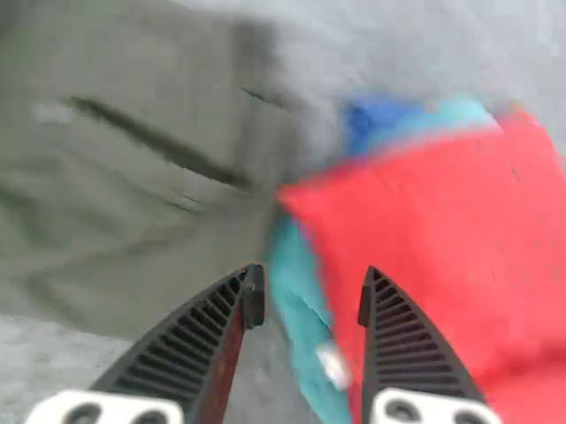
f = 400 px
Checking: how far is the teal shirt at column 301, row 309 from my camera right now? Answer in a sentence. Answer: The camera is 8.2 in from the teal shirt at column 301, row 309.
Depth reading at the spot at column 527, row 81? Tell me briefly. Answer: About 10.4 in from the camera.
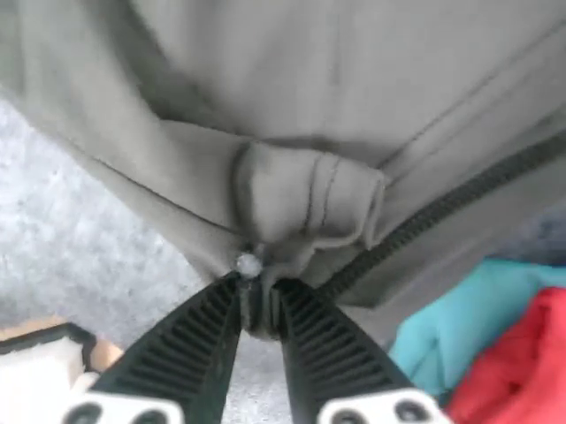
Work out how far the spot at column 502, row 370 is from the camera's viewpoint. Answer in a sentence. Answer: That's 5.6 in.
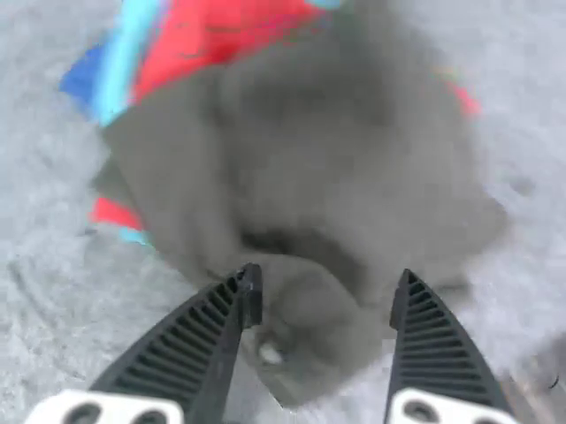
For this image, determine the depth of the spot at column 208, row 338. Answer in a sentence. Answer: It's about 3.8 in away.
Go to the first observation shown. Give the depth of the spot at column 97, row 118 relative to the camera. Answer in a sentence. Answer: It's about 8.1 in away.
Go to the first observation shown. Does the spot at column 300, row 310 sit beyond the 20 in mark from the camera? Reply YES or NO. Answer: NO
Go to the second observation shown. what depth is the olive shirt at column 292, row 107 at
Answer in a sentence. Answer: It's about 5.4 in away.
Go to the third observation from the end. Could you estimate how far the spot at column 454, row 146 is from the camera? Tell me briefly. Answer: Maybe 7.5 in.
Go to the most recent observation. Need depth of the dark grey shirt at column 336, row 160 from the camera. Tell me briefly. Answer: Approximately 7.2 in.
